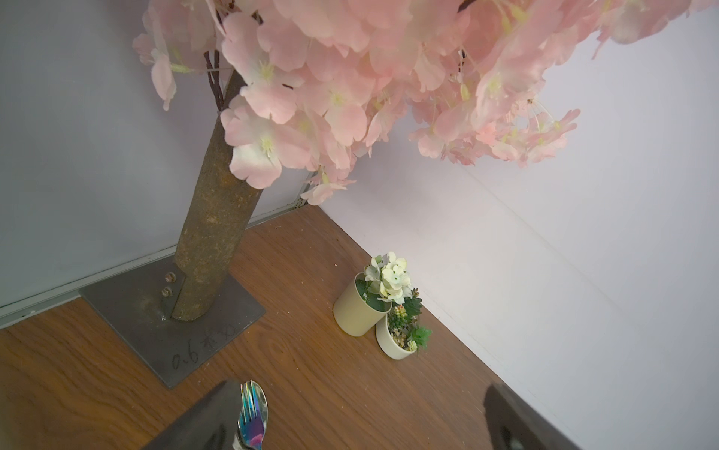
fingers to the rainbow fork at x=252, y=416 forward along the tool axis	10.7cm
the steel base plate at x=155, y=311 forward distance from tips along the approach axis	16.8cm
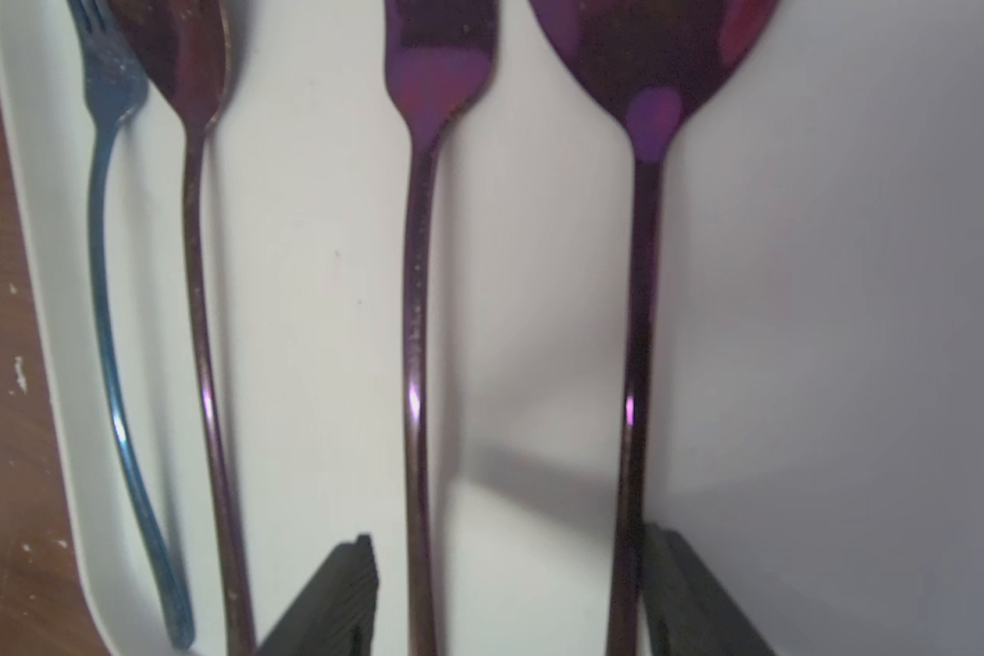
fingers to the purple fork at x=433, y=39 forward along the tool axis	3.6cm
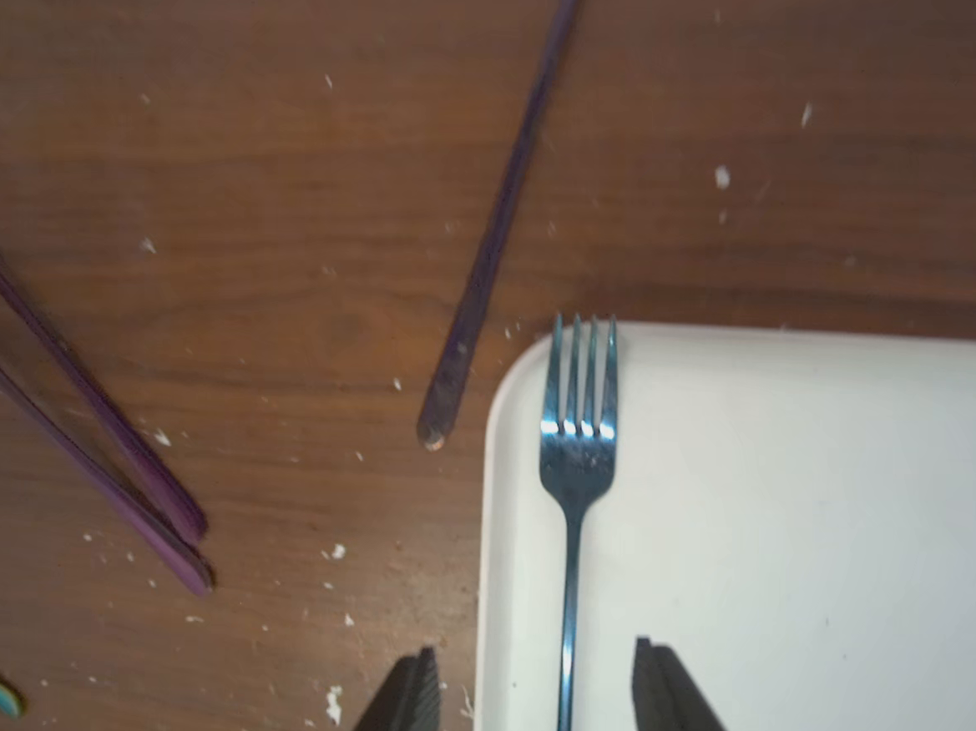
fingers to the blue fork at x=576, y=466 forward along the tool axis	7.9cm
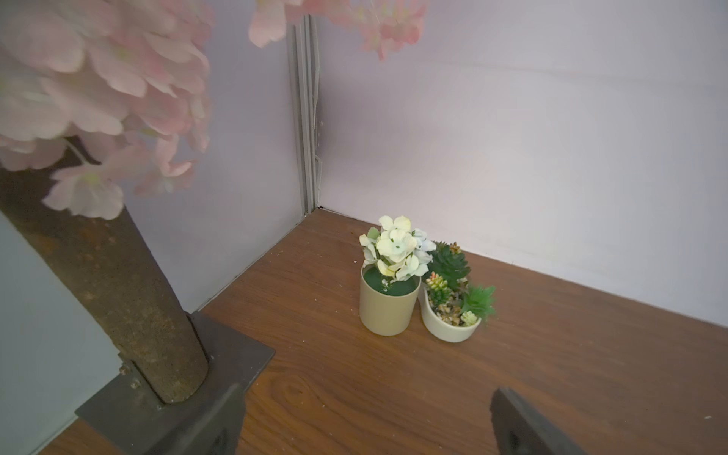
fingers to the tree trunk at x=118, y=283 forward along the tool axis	8.4cm
